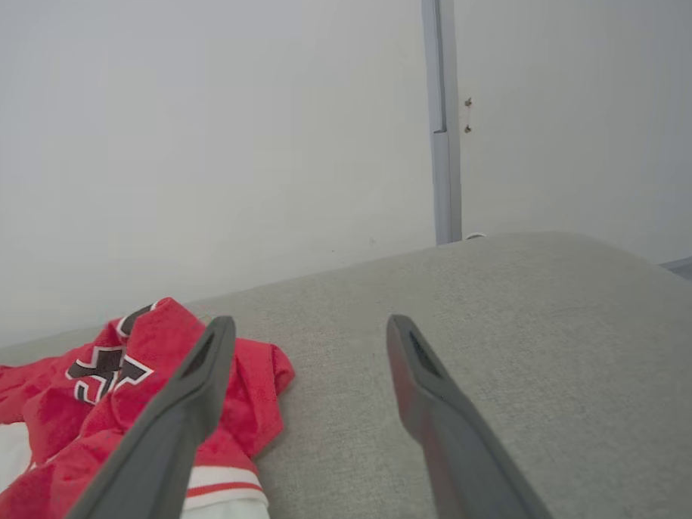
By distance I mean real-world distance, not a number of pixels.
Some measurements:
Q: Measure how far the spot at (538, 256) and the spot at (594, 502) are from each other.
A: 24.4 centimeters.
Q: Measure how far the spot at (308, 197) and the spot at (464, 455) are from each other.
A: 50.4 centimeters.
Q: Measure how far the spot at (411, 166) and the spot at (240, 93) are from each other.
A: 26.4 centimeters.
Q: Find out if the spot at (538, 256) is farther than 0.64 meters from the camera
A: No.
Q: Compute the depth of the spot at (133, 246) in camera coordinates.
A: 51.5 centimeters.
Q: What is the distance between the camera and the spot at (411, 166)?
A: 57.1 centimeters.
